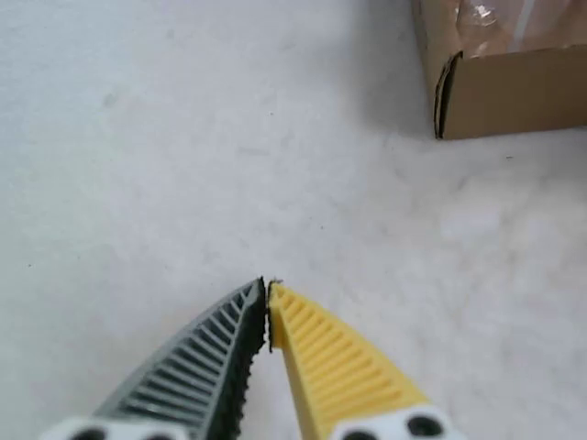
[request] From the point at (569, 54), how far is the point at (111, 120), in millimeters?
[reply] Straight-line distance, the point at (569, 54) to the point at (111, 120): 247 mm.
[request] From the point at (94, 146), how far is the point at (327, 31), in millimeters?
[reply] Straight-line distance, the point at (94, 146) to the point at (327, 31): 162 mm.
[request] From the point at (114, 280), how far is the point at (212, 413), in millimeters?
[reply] Straight-line distance, the point at (114, 280) to the point at (212, 413): 148 mm.
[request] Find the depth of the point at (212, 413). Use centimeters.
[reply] The camera is separated from the point at (212, 413) by 8.1 cm.
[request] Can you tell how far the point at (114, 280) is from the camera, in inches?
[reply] The camera is separated from the point at (114, 280) by 8.2 in.
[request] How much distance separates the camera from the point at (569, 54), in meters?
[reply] From where the picture was taken, the point at (569, 54) is about 0.154 m away.
